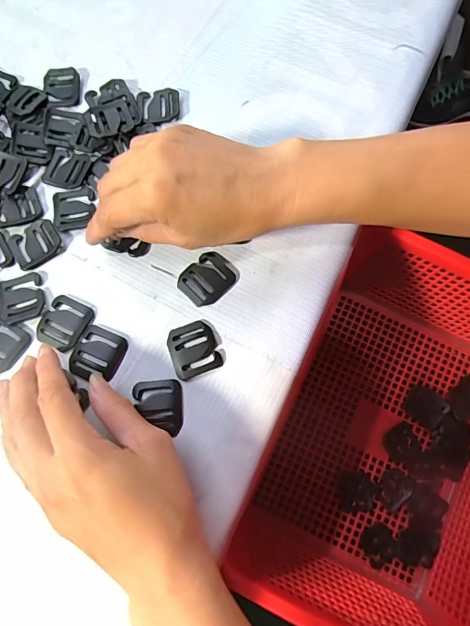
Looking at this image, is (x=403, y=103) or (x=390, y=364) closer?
(x=403, y=103)

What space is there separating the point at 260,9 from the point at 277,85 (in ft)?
0.272

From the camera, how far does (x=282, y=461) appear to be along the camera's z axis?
384 mm

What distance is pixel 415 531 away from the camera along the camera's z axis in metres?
0.379

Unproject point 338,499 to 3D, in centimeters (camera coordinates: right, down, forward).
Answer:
(10.0, 17.9, 38.4)

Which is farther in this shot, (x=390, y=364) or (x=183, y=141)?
(x=390, y=364)

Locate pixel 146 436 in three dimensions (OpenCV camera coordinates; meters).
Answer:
(-0.048, 0.067, 0.218)

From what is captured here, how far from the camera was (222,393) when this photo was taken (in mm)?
259

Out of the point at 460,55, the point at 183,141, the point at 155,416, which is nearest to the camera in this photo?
the point at 183,141

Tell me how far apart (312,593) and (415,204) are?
0.288 meters

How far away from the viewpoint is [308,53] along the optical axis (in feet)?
1.089

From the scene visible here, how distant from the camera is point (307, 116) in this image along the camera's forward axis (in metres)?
0.315

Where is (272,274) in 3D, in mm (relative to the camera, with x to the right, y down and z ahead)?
(26, -27, 280)

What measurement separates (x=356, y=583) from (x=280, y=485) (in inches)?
3.92

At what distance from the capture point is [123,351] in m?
0.268

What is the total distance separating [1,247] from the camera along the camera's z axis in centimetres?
29.1

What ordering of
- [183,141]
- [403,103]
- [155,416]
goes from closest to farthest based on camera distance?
[183,141]
[155,416]
[403,103]

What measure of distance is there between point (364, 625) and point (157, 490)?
0.217 metres

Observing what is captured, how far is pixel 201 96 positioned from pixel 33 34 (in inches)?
6.48

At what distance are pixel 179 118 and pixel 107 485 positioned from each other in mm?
270

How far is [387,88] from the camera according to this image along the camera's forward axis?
12.52 inches

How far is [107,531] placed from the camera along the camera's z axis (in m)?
0.190

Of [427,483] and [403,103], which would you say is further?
[427,483]
